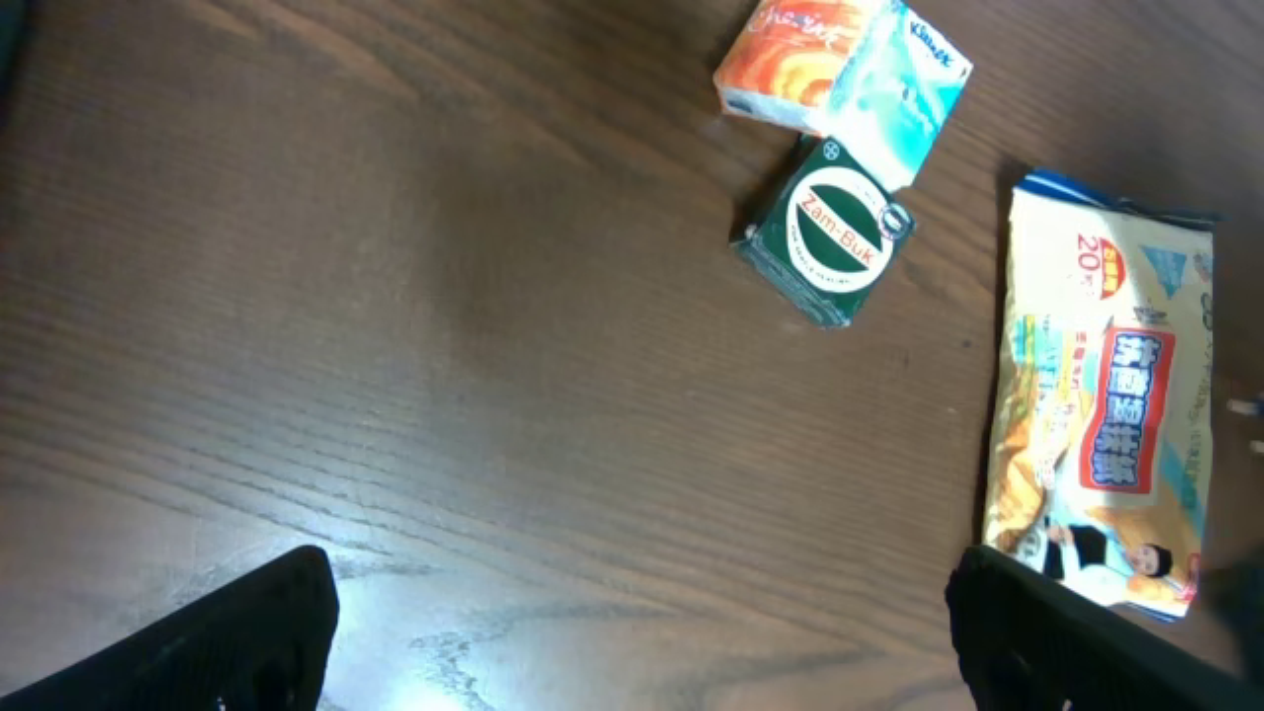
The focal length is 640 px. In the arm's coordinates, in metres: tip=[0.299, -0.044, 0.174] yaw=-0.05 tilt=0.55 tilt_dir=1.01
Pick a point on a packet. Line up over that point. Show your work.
Packet: at (822, 243)
Going straight down, the gripper lands at: (506, 443)
Error right in the picture ≈ 0.134 m
Error up in the picture ≈ 0.089 m
Picture right, in the arm's axes = (cos(yaw), sin(yaw)) = (cos(-0.05), sin(-0.05)) = (0.999, -0.050)
Picture up, in the arm's axes = (-sin(yaw), cos(yaw)) = (0.050, 0.999)
Move = error right × picture right + error up × picture up = 0.134 × (0.999, -0.050) + 0.089 × (0.050, 0.999) = (0.138, 0.082) m
Target = tip + move = (0.299, -0.044) + (0.138, 0.082) = (0.437, 0.038) m
Distance to move = √(0.138² + 0.082²) = 0.161 m
Lined up to begin with (within 0.02 m)? 0.161 ≥ 0.02, so no
